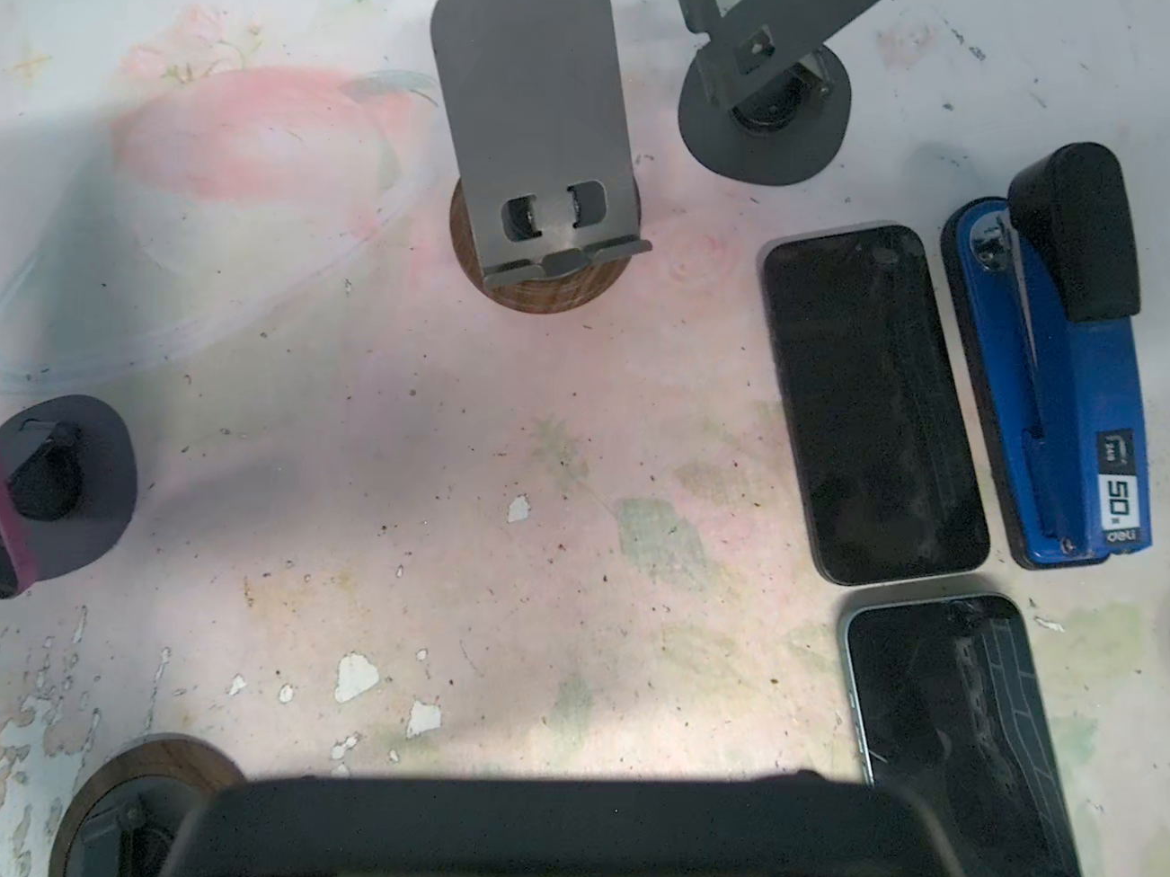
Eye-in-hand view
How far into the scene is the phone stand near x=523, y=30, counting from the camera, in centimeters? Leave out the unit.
22.4
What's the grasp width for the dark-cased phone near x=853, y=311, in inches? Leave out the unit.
2.9
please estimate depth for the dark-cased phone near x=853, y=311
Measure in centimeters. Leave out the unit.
27.3
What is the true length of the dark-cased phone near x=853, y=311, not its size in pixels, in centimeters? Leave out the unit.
14.6
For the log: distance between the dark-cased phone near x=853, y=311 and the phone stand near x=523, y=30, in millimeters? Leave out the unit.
178
